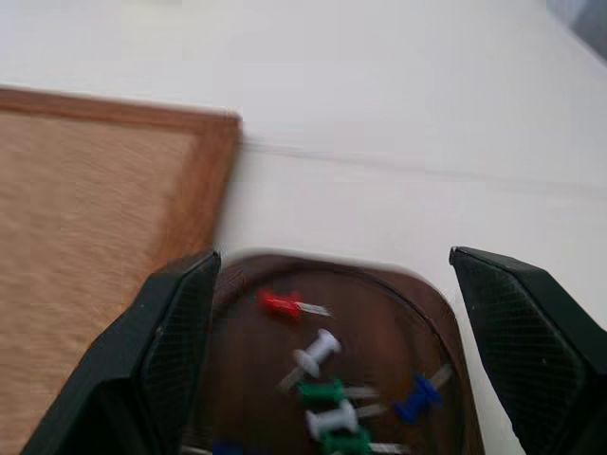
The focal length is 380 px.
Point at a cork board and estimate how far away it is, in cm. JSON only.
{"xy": [112, 187], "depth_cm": 16.3}
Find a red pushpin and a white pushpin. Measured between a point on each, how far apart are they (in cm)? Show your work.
Red pushpin: pixel (289, 305), depth ≈ 14.1 cm
White pushpin: pixel (308, 359), depth ≈ 13.1 cm
Gap across the image ≈ 1.8 cm
Depth gap = 14.1 - 13.1 = 1.0 cm
Total distance = √(gap across the image² + depth gap²) = √(1.8² + 1.0²) = 2.1 cm
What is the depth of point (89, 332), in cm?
11.8
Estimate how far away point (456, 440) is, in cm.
12.0
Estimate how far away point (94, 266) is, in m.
0.135
